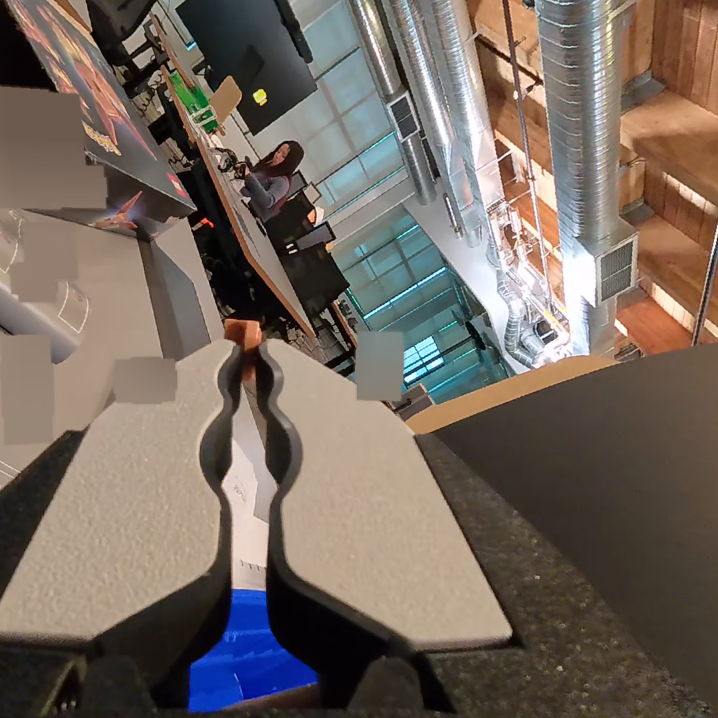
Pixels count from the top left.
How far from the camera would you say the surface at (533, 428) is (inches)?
21.0 inches
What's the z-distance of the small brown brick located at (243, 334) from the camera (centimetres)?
12.9 centimetres
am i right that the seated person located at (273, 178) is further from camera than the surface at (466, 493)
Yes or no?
yes
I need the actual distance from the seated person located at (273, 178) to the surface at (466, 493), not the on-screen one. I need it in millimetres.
3198 millimetres
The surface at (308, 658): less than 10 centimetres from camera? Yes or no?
yes
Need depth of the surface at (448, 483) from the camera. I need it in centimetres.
9.0 centimetres
